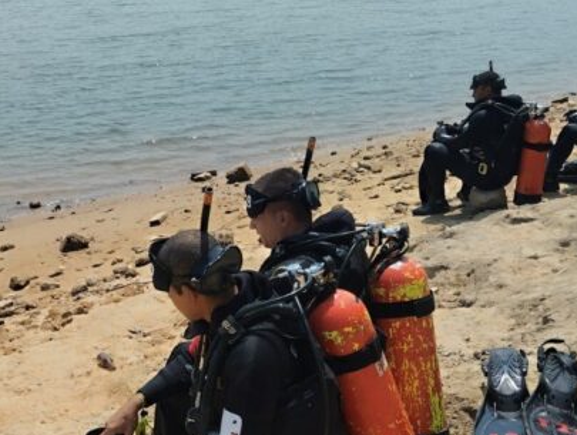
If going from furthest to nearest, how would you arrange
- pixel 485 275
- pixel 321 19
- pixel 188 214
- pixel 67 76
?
pixel 321 19 > pixel 67 76 > pixel 188 214 > pixel 485 275

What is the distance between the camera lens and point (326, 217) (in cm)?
511

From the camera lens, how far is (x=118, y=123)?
1911cm

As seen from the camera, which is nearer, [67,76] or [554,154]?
[554,154]

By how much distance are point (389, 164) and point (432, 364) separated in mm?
9560

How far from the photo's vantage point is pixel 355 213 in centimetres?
1158

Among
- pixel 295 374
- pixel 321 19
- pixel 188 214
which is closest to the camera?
pixel 295 374

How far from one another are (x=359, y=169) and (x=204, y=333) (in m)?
10.1

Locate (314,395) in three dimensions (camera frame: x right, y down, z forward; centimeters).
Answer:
(10, 73, 412)

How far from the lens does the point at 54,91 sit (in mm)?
22474

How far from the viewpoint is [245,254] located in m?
10.0

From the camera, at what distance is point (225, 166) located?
1600 cm

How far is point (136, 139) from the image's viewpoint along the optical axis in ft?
58.7

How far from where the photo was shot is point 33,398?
280 inches

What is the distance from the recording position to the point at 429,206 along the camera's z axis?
10.7m

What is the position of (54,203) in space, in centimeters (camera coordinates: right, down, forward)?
(-334, -21, 1418)

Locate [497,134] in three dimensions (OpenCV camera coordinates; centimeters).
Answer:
(207, -82, 1018)

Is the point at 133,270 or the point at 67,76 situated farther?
the point at 67,76

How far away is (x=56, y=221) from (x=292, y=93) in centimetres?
899

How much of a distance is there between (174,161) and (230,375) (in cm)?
1268

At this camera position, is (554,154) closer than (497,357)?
No

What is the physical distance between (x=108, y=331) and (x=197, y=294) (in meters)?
4.23

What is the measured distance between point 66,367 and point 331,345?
3816 mm
